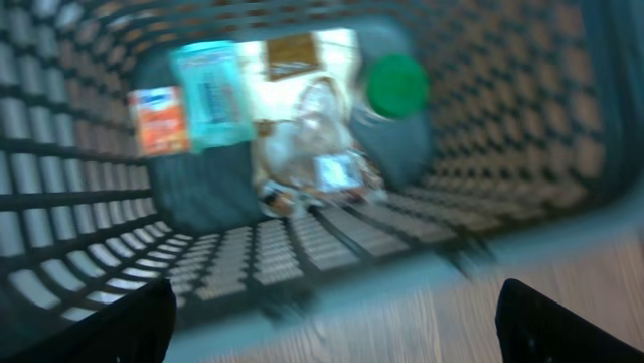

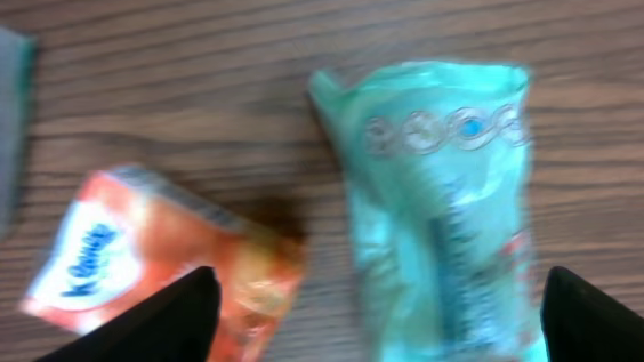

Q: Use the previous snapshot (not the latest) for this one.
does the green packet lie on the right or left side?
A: Left.
